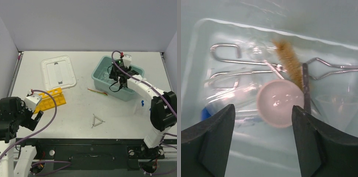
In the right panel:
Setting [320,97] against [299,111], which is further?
[320,97]

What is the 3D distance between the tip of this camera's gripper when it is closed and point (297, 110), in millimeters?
36

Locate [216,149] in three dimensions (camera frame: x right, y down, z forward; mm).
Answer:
(-31, 36, 94)

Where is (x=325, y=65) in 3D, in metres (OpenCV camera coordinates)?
(0.087, -0.036, 0.252)

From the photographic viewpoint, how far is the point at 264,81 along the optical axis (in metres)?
0.260

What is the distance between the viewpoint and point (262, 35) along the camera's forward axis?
0.842 feet

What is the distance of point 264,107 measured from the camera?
0.853 ft

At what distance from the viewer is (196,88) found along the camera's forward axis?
27.0 cm

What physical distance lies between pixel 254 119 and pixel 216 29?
16.3cm

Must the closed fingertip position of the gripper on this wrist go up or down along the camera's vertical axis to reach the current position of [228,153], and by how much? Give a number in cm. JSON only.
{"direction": "down", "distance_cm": 3.2}

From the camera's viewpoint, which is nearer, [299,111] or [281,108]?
[299,111]

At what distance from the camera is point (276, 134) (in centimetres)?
26.2

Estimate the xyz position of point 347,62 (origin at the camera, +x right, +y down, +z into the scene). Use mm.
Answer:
(121, -41, 249)

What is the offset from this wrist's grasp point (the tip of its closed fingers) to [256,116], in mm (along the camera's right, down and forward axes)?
(-15, 28, 114)

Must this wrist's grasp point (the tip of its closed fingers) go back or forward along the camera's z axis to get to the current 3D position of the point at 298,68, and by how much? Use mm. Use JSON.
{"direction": "forward", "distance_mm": 96}

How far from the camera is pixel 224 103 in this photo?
26.7 cm

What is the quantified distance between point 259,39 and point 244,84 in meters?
0.076

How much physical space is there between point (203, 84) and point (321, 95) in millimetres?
195

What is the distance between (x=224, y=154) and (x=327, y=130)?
0.236 feet

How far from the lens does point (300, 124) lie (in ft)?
0.368

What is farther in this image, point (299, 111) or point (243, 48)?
point (243, 48)

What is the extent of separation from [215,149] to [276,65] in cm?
18.4

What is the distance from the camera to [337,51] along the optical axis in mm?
243

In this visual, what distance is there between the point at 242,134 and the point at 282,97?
3.58 inches

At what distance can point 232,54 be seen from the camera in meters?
0.263
